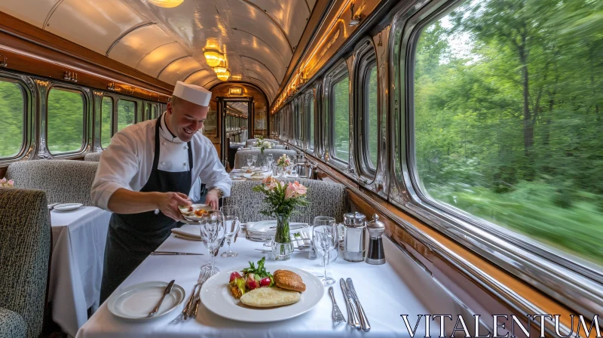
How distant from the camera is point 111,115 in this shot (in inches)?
263

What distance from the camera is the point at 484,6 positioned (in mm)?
1293

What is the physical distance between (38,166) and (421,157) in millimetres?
3541

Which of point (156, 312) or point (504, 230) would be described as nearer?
point (156, 312)

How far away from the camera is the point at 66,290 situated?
82.4 inches

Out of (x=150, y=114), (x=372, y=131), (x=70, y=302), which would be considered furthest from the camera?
(x=150, y=114)

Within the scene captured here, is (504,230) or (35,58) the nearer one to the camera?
(504,230)

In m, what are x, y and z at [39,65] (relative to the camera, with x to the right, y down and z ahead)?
(-3.32, -1.31, 4.37)

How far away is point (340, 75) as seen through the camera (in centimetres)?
393

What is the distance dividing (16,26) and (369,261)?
4792mm

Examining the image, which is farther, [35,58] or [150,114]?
[150,114]

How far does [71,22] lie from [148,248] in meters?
4.25

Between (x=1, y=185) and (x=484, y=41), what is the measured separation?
3.12 meters

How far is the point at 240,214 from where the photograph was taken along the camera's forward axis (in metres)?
2.31

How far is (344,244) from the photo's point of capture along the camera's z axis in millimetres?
1492

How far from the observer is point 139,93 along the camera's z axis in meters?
7.57

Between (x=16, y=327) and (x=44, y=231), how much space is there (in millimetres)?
389

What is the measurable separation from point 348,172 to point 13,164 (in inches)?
135

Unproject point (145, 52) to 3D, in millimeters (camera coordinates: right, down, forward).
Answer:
(-3255, -2423, 7180)

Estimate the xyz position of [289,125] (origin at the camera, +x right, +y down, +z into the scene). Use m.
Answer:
(-0.33, -1.23, 9.77)

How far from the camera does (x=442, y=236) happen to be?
1369 mm

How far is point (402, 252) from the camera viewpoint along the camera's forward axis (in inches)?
53.8

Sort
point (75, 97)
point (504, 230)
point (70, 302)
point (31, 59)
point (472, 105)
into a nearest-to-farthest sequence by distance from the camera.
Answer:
point (504, 230), point (472, 105), point (70, 302), point (31, 59), point (75, 97)
